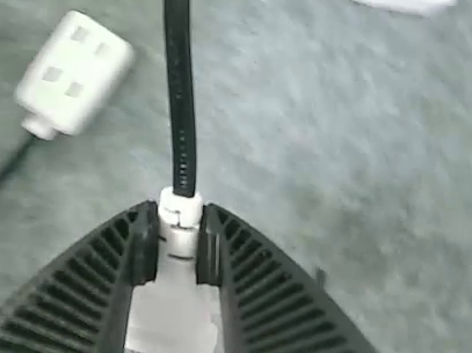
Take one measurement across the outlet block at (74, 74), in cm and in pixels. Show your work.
Physical size ~ 5.8 cm
Opposite edges: (33, 133), (107, 28)
Size in the image = sqrt((107 - 33)**2 + (133 - 28)**2) = 128 px
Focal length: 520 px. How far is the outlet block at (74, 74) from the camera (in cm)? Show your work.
Distance = focal length * physical size / size in the image = 520 * 5.8 / 128 = 23.6 cm
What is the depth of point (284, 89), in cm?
25.9
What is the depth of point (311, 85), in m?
0.26
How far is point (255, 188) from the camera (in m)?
0.25
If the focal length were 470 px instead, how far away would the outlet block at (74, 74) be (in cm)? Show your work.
Distance = focal length * physical size / size in the image = 470 * 5.8 / 128 = 21.3 cm
